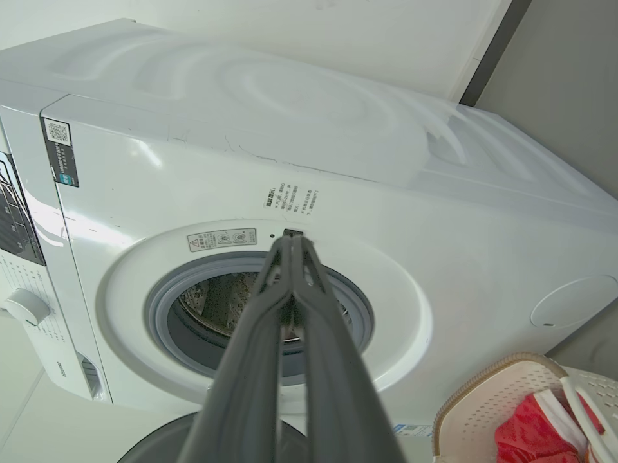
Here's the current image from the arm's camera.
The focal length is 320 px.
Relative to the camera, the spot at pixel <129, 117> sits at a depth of 11.1 inches.
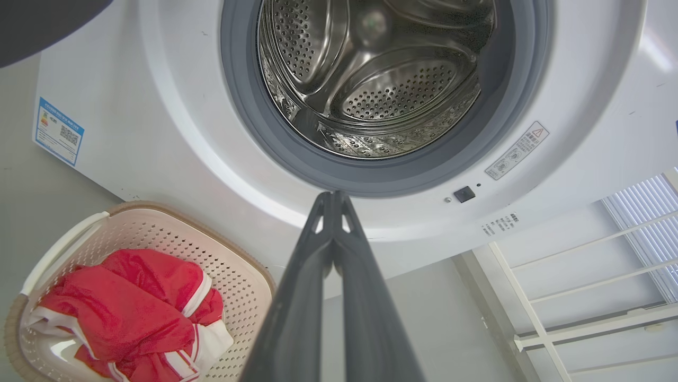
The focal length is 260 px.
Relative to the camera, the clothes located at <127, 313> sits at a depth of 12.8 inches.
